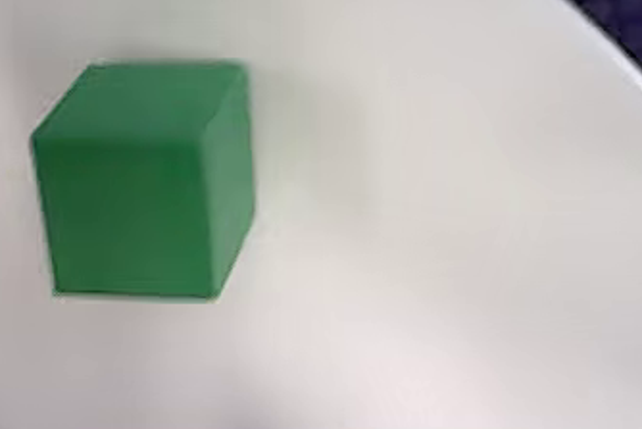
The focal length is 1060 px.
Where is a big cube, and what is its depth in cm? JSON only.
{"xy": [143, 176], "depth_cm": 11.7}
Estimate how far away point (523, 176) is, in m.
0.13
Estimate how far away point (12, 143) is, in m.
0.14
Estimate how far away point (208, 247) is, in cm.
11.9
